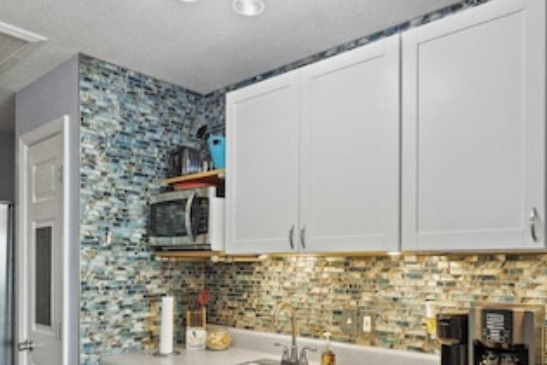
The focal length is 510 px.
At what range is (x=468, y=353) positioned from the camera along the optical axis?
1.64 meters

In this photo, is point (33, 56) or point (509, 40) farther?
point (33, 56)

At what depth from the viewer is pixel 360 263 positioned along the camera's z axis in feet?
7.63

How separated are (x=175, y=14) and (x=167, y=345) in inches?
60.9

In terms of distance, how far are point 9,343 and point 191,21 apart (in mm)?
2165

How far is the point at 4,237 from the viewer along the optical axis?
303 centimetres

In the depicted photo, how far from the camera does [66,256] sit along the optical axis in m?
2.58

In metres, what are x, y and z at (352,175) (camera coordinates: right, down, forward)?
(0.30, -0.02, 1.95)

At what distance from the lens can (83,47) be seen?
2562 millimetres

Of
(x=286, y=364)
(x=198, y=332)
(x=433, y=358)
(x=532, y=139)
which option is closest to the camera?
(x=532, y=139)

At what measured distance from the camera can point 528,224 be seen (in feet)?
4.82

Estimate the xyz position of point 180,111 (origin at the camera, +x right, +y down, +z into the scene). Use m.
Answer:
(-0.53, -0.39, 3.10)

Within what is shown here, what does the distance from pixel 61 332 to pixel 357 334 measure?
1452mm

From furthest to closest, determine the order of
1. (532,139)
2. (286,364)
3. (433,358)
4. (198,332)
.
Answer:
(198,332) > (286,364) > (433,358) > (532,139)

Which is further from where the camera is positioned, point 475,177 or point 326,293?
point 326,293

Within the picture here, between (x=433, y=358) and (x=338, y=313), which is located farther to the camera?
(x=338, y=313)

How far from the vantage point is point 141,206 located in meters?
2.83

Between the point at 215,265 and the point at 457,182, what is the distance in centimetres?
176

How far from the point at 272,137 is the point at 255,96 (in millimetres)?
224

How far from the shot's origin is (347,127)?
6.54 ft

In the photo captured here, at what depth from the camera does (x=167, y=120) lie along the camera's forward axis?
3.01m

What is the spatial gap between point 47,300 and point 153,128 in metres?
1.08

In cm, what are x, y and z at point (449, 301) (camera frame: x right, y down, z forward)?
(71, 48, 198)
